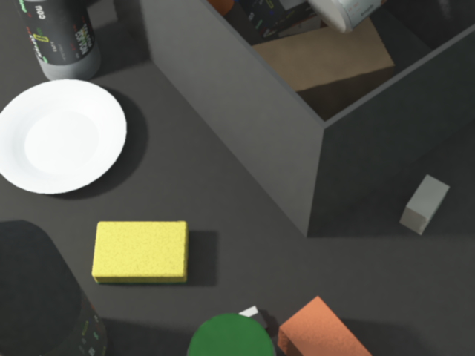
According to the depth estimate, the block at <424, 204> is 74.2 cm from the camera.
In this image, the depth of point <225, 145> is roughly 83.0 cm.
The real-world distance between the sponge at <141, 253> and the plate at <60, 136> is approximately 19.9 cm.
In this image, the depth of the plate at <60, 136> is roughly 83.6 cm.
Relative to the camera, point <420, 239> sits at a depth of 76.5 cm.
